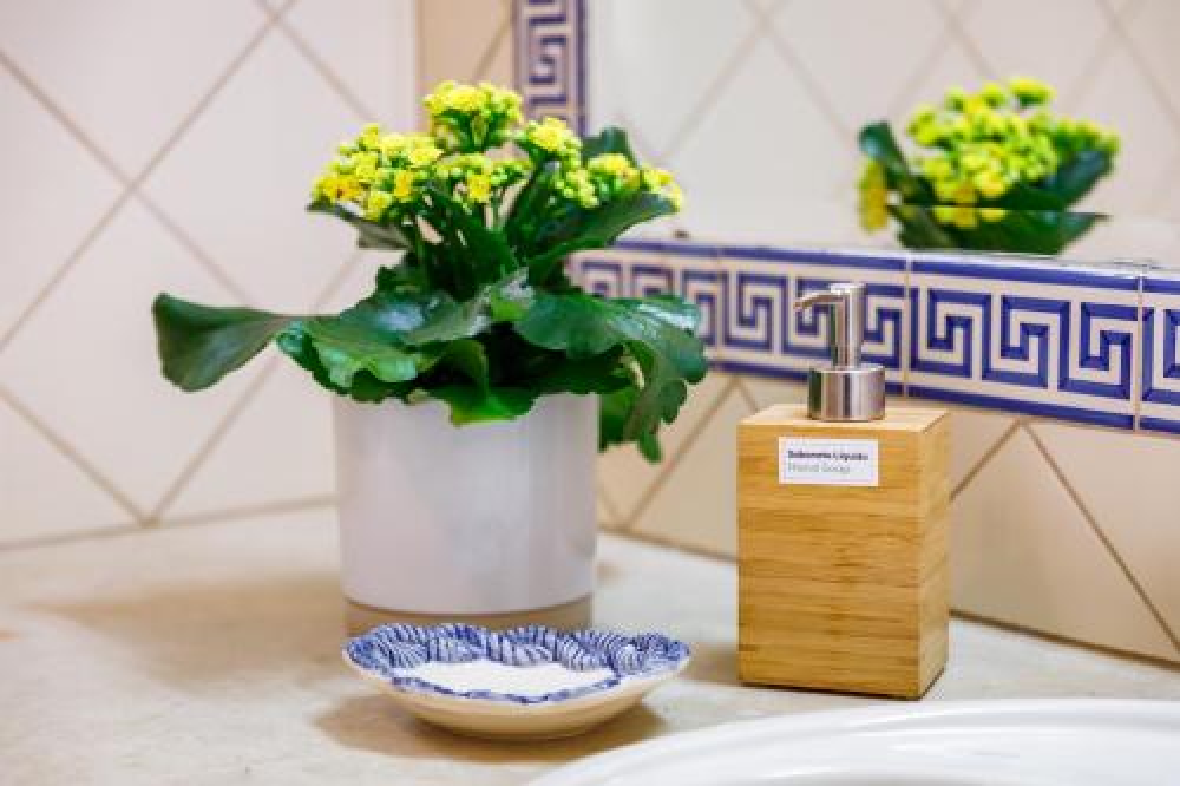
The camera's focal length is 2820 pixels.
Find out if the wooden soap dispenser bottle is farther than 0.8 m from the camera
yes
How far away from the viewer does the small ceramic dish at [513, 676] sit?
1.19 m
Depth of the white ceramic pot at [466, 508] from the viewer?
1.25 m
